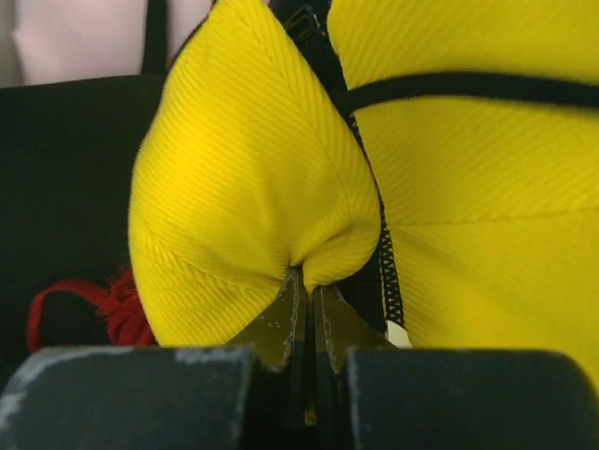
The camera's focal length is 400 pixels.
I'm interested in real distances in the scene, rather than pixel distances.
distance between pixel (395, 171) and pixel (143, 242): 3.0 inches
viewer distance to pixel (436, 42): 3.4 inches
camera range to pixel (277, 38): 4.0 inches
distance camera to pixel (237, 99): 4.1 inches
